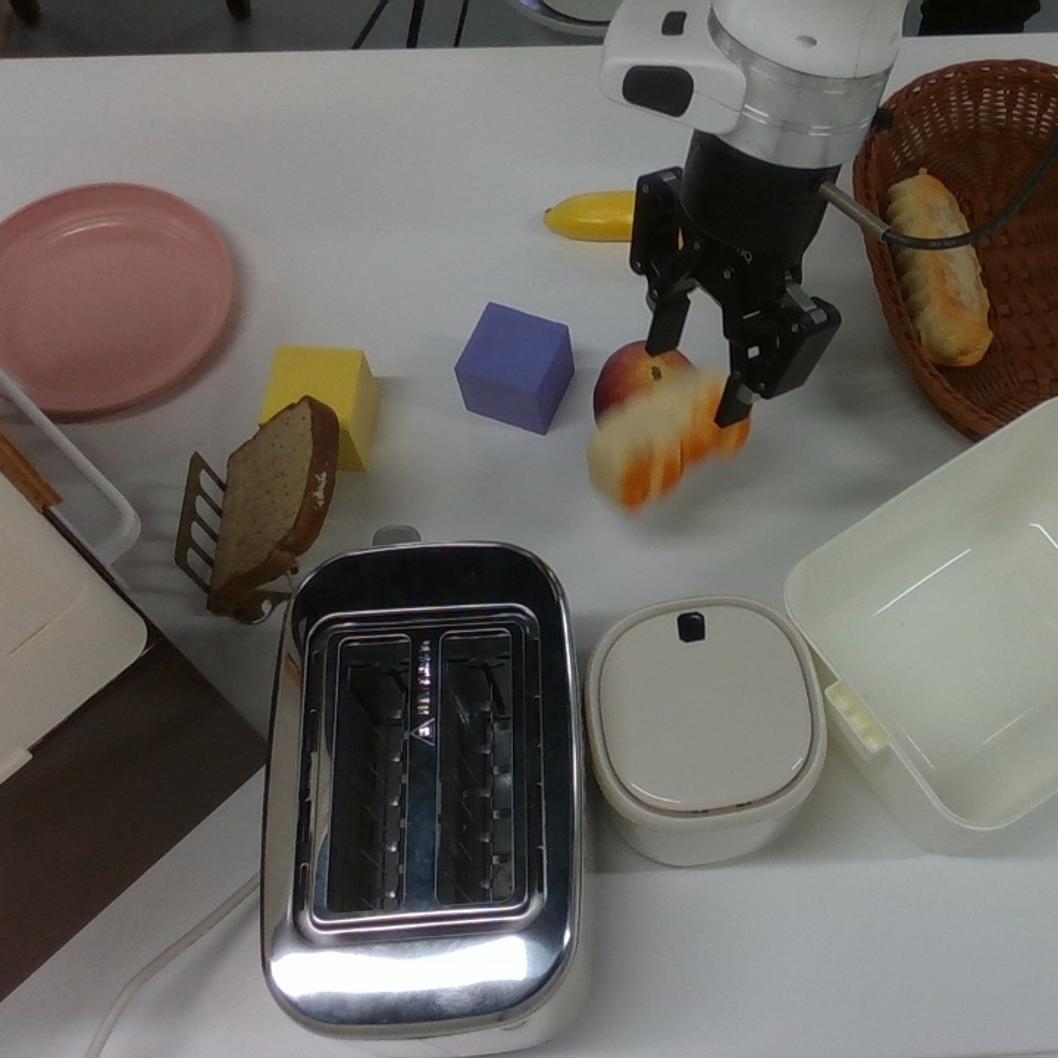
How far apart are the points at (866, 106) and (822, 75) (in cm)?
3.5
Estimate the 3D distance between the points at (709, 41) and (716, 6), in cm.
1.7
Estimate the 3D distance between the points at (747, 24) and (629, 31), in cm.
6.1
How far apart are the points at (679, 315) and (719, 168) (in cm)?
14.5
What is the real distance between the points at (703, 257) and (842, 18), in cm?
17.0
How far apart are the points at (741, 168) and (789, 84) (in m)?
0.053
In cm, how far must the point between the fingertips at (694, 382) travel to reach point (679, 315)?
4.0
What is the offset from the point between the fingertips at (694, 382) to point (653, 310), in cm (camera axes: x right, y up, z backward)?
-2.3, 4.0, 1.4
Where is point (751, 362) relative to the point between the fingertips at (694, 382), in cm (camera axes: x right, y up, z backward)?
3.1, 0.5, 5.8
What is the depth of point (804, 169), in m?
0.641
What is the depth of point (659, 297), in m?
0.740
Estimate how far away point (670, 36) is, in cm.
59.5
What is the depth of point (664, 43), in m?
0.591
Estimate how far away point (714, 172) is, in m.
0.629
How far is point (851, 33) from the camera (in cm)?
56.3
